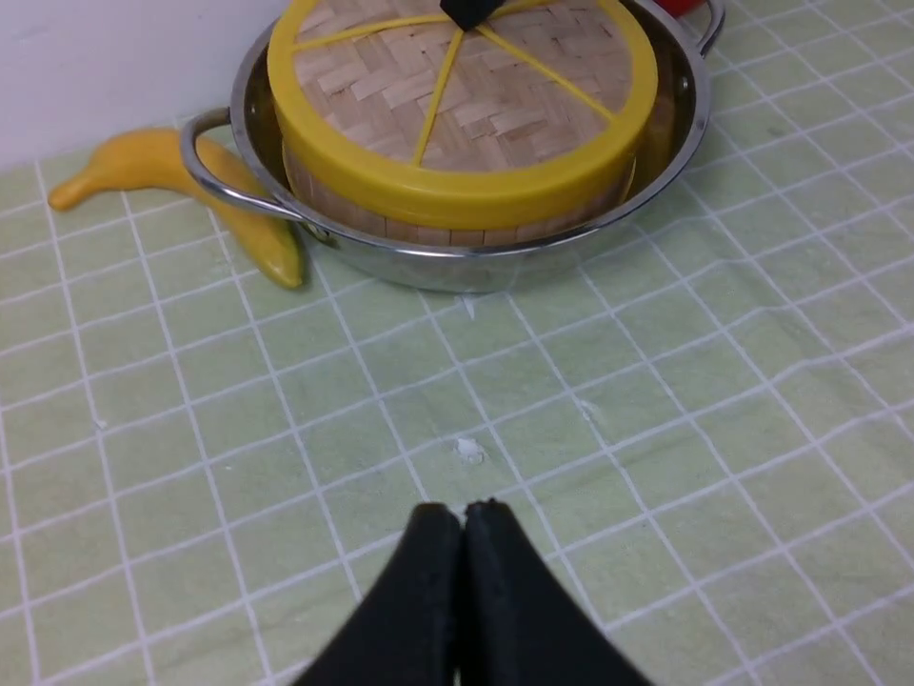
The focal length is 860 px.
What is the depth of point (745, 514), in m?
0.414
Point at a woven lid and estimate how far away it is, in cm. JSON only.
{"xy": [465, 130], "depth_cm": 44.4}
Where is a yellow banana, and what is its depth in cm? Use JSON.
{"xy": [135, 163], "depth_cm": 54.5}
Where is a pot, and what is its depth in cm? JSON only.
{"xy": [431, 268], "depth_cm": 45.2}
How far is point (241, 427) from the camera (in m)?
0.453
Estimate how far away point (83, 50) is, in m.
0.548
